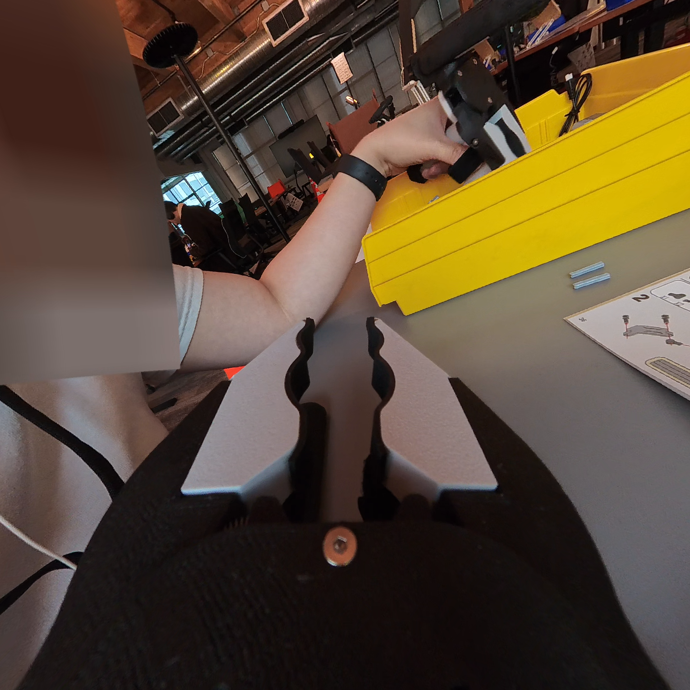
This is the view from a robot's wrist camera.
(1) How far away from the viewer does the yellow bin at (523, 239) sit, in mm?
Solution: ~256 millimeters
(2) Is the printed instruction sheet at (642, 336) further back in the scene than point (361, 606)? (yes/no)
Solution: yes
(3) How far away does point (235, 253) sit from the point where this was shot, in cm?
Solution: ~309.2 centimeters
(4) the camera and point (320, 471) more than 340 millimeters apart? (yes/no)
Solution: no
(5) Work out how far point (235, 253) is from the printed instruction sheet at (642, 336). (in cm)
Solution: ~335.6 centimeters
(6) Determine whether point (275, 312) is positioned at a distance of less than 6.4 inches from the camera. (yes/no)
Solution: no
